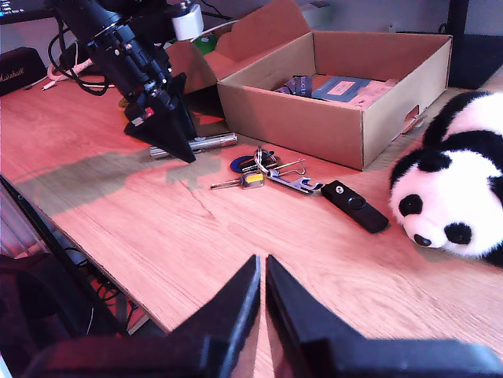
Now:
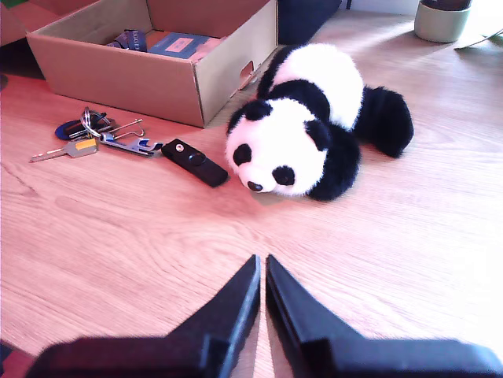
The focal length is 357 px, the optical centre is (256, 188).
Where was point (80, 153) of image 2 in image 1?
[250, 185]
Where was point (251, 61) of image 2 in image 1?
[417, 105]
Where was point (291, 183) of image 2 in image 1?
[466, 242]
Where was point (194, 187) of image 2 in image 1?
[352, 230]
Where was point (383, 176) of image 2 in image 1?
out of view
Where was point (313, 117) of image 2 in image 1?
[500, 173]
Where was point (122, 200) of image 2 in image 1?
[283, 233]
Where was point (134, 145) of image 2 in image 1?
[297, 183]
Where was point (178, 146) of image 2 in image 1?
[338, 188]
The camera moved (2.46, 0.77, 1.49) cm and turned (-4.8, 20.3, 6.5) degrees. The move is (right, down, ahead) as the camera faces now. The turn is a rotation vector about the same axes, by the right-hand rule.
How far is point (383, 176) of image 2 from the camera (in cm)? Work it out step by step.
Match in image 1: out of view, so can't triangulate
Depth: about 30.1 cm
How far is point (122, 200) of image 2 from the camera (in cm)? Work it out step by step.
Match in image 1: (283, 233)
Lens distortion: small
Without the rotation = (283, 233) rotated by (4.8, -20.3, -6.5) degrees = (158, 208)
Shift in x = 158 - 122 = 36 px
Pixels from centre = 158 - 256 = -98 px
Depth = (focal length * move right - pixels from centre * move ahead) / shift = (357 * 2.46 - (-98) * 1.49) / 36 = (878.22 - (-146.02)) / 36 = 1024.24 / 36 = 28.5 cm
